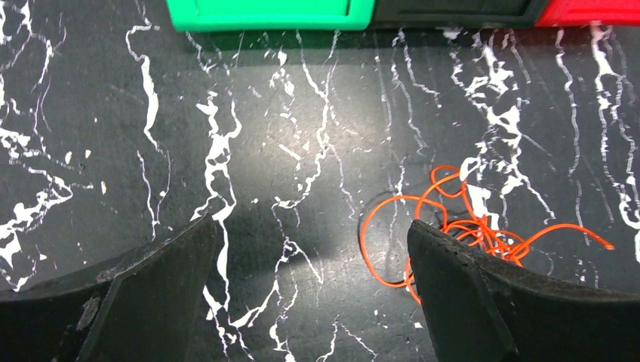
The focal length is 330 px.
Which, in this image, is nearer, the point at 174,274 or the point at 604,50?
the point at 174,274

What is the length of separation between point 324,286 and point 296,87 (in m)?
0.14

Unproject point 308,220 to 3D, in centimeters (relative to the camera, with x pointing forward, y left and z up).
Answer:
(23.0, 0.4, -2.6)

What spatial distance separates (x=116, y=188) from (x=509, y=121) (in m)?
0.29

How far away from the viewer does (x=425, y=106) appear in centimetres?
24.4

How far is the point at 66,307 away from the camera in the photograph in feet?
0.20

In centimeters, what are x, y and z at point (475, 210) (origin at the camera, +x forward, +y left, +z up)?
(24.9, -12.4, -2.0)

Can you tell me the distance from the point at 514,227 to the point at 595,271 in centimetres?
8.4

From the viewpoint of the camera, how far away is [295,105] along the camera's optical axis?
0.753 feet

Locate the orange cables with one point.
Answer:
(472,227)

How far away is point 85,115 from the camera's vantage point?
20.9 centimetres

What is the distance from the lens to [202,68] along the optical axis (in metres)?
0.22

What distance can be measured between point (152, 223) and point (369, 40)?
199mm

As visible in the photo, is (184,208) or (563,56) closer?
(184,208)

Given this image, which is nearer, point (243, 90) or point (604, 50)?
point (243, 90)

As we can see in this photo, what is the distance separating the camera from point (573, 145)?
263mm

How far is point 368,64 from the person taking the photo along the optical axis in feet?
0.78

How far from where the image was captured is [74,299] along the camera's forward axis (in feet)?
0.20
